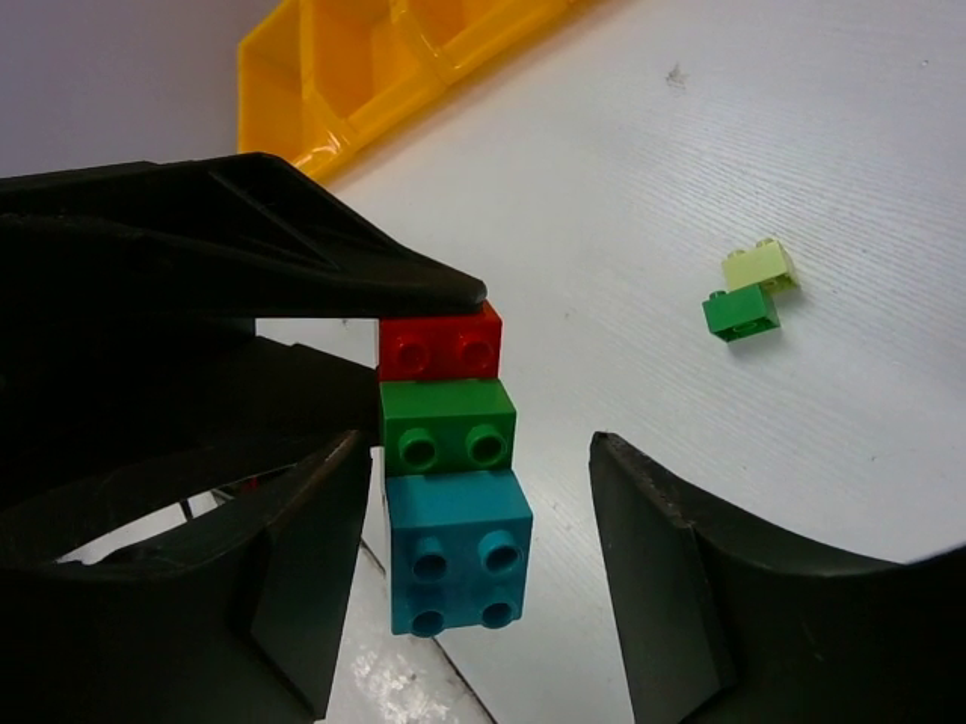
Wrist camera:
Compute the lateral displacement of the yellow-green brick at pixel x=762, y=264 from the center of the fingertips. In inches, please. That's 6.0 inches to the right.
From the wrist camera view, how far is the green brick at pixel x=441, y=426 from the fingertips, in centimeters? It measures 1.6 centimeters.
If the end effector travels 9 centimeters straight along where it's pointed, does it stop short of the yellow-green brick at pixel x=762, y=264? Yes.
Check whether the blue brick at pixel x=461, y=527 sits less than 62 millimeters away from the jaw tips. Yes.
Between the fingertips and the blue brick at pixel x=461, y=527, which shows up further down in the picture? In the picture, the blue brick at pixel x=461, y=527 appears further down.
